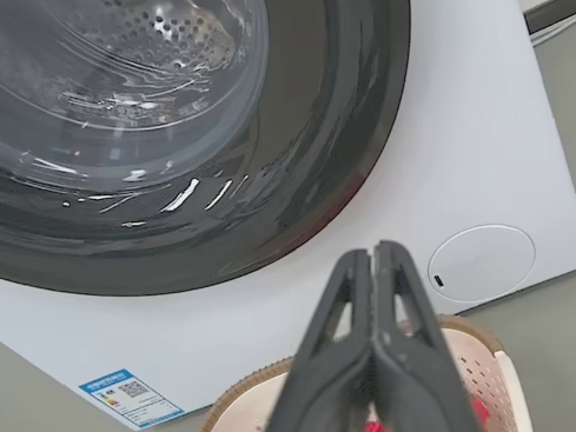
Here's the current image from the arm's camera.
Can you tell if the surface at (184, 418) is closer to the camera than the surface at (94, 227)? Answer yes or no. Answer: no
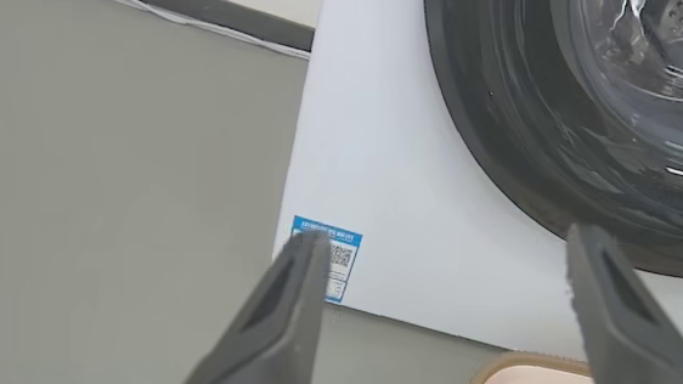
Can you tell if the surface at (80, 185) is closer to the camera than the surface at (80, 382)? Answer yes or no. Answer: no
